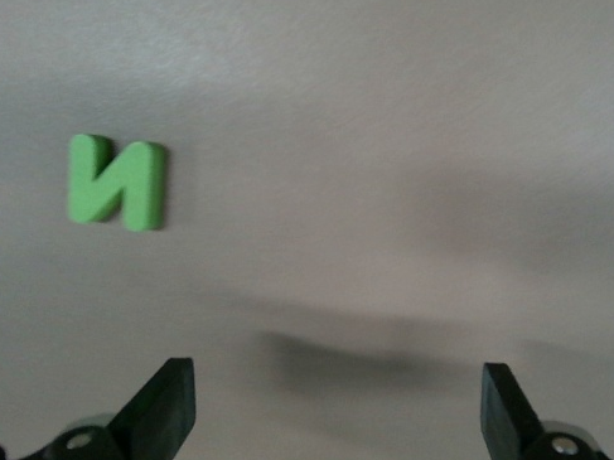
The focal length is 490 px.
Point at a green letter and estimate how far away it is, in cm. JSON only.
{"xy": [116, 182], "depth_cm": 17.0}
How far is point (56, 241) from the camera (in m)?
0.183
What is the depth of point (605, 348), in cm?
17.2
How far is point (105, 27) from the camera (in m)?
0.170
